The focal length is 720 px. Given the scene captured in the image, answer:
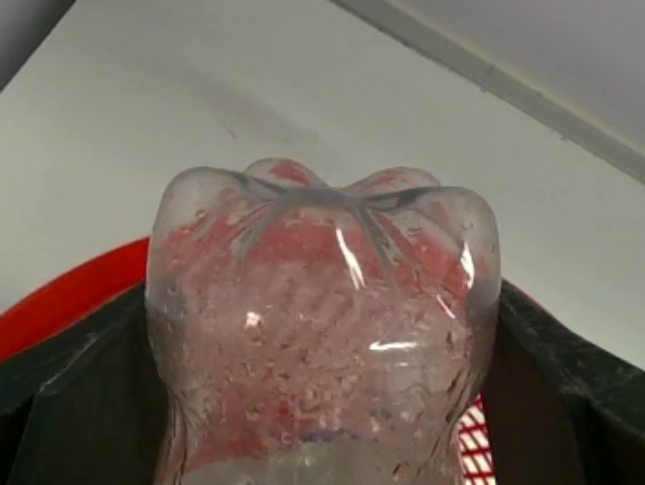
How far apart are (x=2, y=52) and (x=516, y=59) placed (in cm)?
36.6

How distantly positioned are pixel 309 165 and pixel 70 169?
0.491 ft

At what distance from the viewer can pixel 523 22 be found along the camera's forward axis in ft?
1.700

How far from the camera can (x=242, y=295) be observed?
0.113m

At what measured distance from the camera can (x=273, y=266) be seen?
0.379 feet

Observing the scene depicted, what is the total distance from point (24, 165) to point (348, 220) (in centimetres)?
35.9

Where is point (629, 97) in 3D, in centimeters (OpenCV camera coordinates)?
(23.6, -11.1, 53.4)

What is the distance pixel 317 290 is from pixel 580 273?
0.432 metres

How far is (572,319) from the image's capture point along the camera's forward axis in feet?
1.613

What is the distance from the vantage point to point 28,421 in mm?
82

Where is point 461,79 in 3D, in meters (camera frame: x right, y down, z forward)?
(0.105, -0.123, 0.533)

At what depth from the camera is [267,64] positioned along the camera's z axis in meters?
0.493

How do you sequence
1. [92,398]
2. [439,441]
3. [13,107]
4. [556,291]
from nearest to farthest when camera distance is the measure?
[92,398] < [439,441] < [13,107] < [556,291]

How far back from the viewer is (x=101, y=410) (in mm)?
104

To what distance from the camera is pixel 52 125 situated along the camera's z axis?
1.443 feet

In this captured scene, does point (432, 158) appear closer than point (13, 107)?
No

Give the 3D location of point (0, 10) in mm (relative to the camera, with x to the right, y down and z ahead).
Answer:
(-189, -136, 421)

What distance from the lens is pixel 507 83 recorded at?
550mm

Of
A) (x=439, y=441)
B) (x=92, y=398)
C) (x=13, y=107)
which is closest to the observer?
(x=92, y=398)

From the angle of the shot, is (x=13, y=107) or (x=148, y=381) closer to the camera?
(x=148, y=381)

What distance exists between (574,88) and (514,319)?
0.484 m

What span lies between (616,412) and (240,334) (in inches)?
2.26

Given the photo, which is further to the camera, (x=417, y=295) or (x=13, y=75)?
(x=13, y=75)
